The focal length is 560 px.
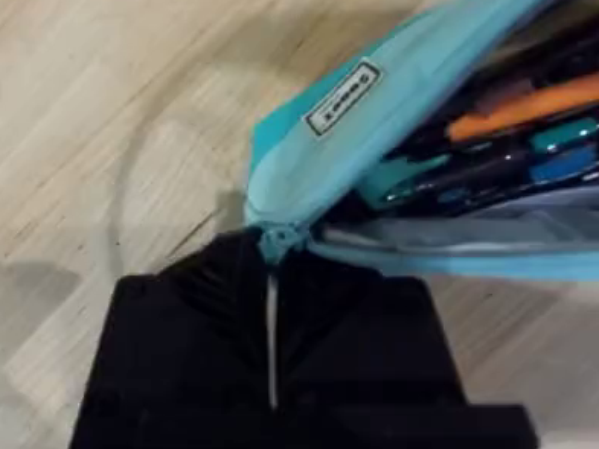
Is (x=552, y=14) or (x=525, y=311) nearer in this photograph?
(x=552, y=14)

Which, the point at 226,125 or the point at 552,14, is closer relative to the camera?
the point at 552,14

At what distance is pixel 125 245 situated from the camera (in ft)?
0.876

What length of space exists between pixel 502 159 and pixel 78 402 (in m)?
0.230

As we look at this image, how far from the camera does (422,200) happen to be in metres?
0.229

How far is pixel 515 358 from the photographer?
0.259m

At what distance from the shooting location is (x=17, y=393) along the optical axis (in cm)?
28.1

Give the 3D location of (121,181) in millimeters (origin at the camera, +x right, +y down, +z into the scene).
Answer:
(-86, -21, 263)

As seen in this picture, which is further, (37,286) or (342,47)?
(37,286)

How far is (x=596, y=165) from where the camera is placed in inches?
8.55

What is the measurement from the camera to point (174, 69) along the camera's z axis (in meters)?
0.255

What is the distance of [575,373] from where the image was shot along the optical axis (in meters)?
0.258

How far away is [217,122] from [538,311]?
16.8cm

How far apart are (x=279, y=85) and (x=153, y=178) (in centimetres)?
7.4

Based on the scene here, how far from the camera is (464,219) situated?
0.223 m

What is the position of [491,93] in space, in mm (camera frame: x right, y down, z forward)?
(74, -51, 219)

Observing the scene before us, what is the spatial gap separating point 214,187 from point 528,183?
134 millimetres

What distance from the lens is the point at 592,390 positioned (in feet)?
0.849

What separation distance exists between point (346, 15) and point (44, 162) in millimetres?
159

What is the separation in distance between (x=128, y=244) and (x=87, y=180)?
0.037 meters

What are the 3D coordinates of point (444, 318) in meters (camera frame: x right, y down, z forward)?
(0.066, 0.043, 0.260)
